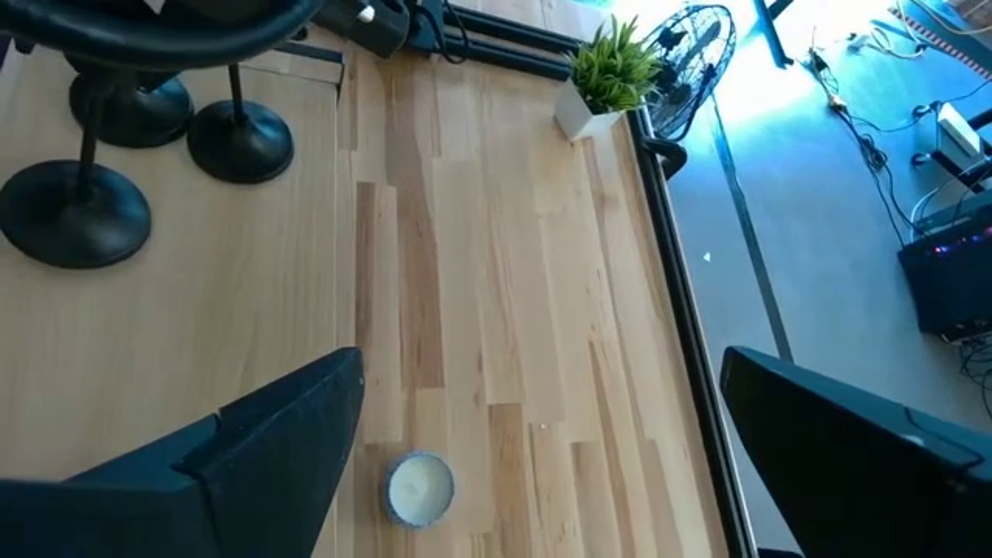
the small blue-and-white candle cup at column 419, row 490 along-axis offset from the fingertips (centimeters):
24.9
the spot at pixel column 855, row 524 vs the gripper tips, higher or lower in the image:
lower
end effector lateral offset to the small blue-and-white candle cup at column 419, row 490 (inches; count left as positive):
3.4
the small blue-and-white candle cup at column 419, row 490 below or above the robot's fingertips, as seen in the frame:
below
